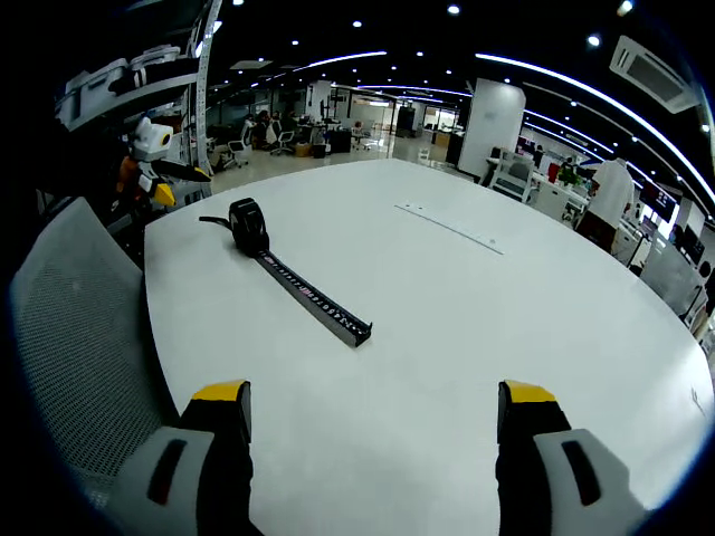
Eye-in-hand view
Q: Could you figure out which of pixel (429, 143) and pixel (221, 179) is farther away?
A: Pixel (429, 143).
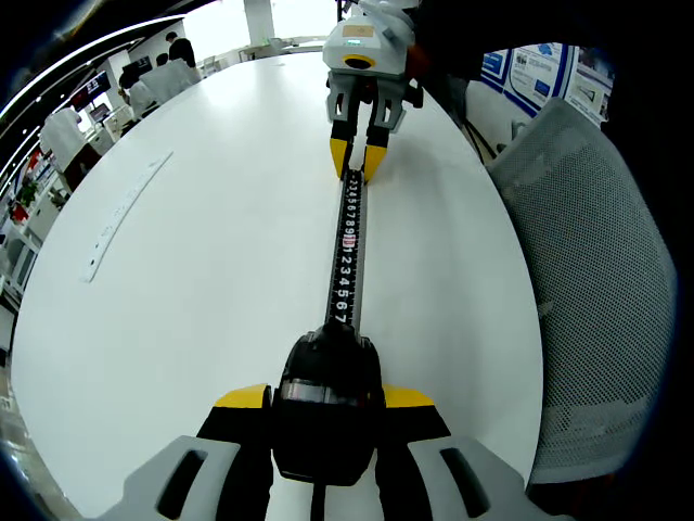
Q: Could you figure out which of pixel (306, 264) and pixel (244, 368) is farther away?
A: Pixel (306, 264).
